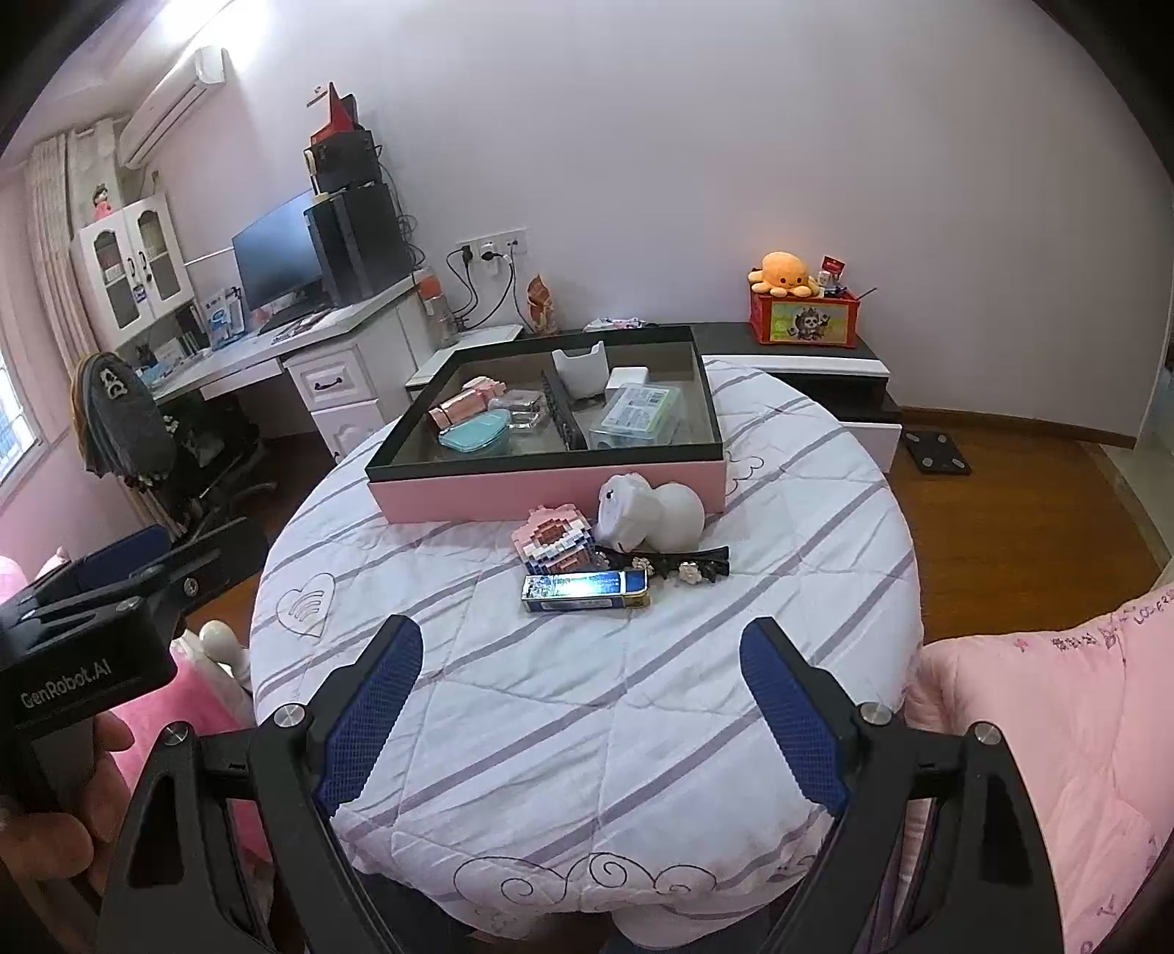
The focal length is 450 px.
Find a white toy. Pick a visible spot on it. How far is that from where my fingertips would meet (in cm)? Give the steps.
Where the fingertips would meet: at (582, 628), depth ≈ 12.9 cm
White toy: at (666, 518), depth ≈ 28.3 cm
Ahead = object depth - fingertip depth = 28.3 - 12.9 = 15.4 cm
Right of the fingertips ≈ 5.4 cm
Down from the fingertips ≈ -2.7 cm
Distance = sqrt(ahead^2 + right^2 + down^2) = sqrt(15.4^2 + 5.4^2 + (-2.7)^2) = 16.5 cm
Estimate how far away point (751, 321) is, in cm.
136.6
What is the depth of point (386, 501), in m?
0.360
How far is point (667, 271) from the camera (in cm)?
134.0
